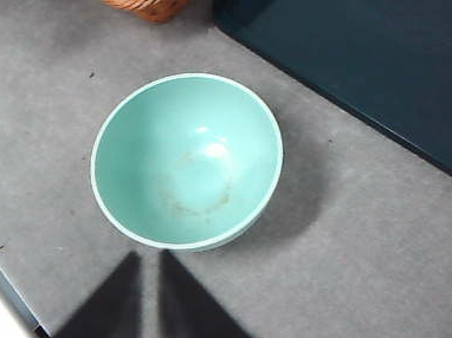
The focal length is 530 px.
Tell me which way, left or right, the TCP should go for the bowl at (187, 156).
right
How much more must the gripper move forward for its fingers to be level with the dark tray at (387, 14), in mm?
298mm
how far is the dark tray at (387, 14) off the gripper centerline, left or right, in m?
right by 0.176m
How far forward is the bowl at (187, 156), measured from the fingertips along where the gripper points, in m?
0.251m
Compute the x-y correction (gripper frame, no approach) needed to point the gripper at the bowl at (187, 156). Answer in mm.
right by 28mm, then down by 79mm
